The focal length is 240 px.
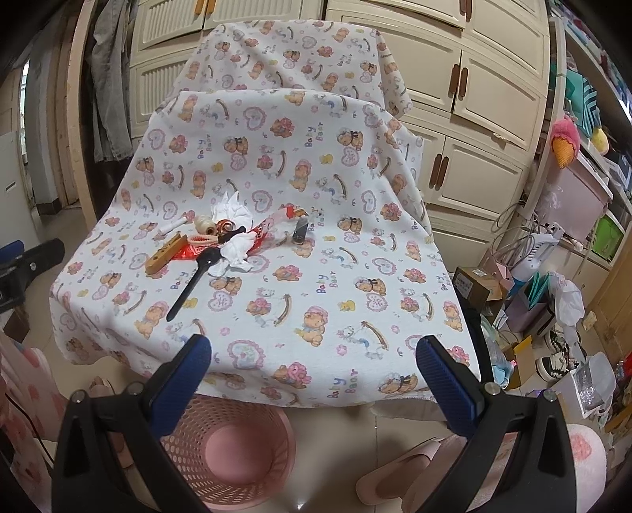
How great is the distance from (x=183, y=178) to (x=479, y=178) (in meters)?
0.80

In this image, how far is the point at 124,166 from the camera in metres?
0.73

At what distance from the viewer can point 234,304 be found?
23.6 centimetres

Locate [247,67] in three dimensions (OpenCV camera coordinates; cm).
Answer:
(-14.6, -43.5, 37.9)

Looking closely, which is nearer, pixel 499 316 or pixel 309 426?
pixel 309 426

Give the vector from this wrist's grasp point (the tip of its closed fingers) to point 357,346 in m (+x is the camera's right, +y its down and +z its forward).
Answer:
(0.039, 0.037, 0.082)

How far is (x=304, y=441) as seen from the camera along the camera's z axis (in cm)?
46.0

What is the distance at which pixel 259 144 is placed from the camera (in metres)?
0.32

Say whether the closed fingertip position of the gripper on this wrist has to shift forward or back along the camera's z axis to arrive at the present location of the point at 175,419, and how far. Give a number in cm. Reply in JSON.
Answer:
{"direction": "back", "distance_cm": 6.6}

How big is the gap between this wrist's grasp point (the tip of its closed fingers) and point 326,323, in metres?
0.10

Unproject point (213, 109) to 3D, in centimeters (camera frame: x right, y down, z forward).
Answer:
(-14.7, -23.0, 27.7)

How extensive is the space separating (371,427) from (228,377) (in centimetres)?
46.7

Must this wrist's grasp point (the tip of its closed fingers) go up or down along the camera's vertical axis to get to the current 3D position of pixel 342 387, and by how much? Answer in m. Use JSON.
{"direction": "down", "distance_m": 0.070}

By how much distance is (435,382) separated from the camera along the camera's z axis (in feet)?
0.27

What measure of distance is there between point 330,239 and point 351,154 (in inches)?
5.04

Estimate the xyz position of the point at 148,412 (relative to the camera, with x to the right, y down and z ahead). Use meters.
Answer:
(-0.051, 0.045, 0.051)

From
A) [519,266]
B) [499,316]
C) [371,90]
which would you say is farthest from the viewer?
[499,316]

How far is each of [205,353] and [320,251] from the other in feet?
0.80

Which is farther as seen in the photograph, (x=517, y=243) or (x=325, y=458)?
(x=517, y=243)

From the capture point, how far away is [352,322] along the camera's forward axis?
0.23m

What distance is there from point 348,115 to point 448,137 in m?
0.45

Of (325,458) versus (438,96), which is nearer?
(325,458)

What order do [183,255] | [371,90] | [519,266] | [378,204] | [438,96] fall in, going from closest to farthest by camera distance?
1. [183,255]
2. [378,204]
3. [371,90]
4. [438,96]
5. [519,266]

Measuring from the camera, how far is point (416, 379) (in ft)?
0.63

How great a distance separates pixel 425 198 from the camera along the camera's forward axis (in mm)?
666

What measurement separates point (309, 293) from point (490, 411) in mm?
220

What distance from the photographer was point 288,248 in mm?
323
